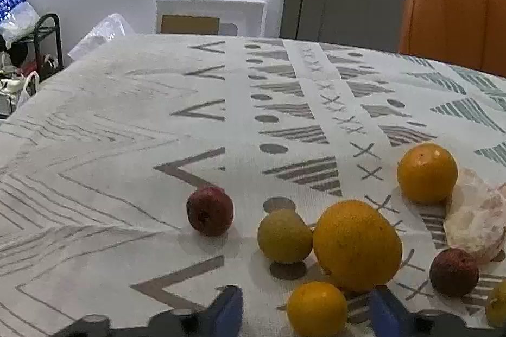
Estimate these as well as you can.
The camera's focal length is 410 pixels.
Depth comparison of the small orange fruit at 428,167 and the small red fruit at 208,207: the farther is the small orange fruit.
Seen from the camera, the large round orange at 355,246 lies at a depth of 17.2 centimetres.
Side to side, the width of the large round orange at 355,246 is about 4.3 centimetres.
